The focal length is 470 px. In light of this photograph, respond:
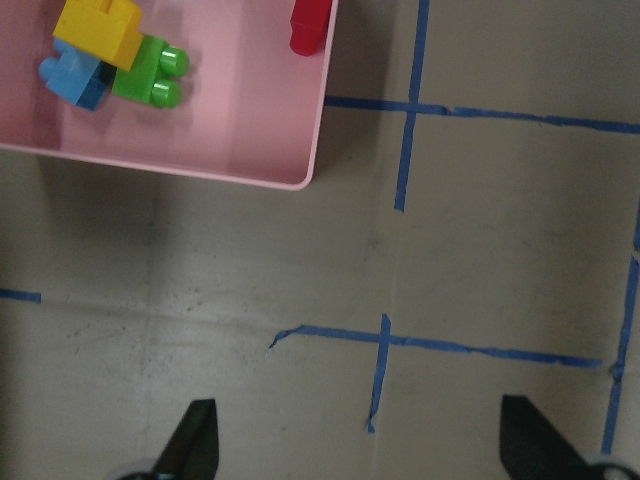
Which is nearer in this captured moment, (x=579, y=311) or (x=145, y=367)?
(x=579, y=311)

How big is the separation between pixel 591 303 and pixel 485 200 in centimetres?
14.8

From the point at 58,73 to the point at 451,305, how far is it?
1.476 feet

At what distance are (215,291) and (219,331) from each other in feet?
0.140

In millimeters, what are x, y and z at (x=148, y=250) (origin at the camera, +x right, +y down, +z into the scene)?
(-183, 11, 492)

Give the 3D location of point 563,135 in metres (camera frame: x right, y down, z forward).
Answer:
(0.237, -0.103, 0.457)

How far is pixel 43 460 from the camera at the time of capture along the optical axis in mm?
514

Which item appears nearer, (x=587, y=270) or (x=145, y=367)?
(x=587, y=270)

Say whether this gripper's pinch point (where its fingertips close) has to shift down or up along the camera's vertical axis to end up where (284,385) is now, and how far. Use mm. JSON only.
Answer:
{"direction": "down", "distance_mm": 96}

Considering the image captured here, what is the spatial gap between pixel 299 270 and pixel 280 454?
19.9 cm

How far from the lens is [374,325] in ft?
1.576

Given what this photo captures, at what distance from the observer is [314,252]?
48.0 cm

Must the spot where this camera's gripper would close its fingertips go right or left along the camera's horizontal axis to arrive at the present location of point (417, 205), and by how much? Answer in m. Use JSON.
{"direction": "right", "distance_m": 0.085}

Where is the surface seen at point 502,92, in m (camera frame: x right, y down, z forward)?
(0.178, -0.146, 0.458)

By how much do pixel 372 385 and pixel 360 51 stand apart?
1.118 feet

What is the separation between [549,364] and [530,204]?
0.537 feet

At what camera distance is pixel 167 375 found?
0.498m

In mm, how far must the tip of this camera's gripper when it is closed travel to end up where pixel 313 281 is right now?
323

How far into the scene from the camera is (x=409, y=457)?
1.597 ft

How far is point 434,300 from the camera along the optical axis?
1.557 ft

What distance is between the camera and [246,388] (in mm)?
494

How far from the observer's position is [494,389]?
18.75 inches

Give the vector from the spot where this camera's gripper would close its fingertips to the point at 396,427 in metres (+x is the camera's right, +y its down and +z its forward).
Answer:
(0.066, 0.138, 0.325)

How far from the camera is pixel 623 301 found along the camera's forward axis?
46.3cm

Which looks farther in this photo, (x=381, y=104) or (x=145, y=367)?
(x=145, y=367)
